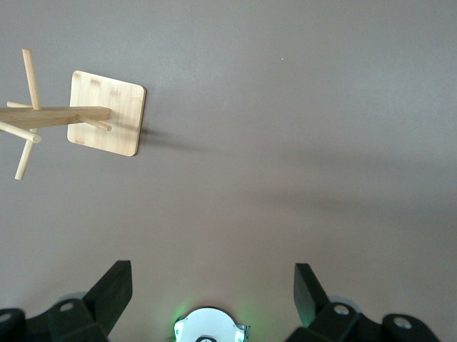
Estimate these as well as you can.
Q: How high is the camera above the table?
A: 24.4 inches
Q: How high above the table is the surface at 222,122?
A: 0.0 inches
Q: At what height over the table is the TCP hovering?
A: 18.7 inches
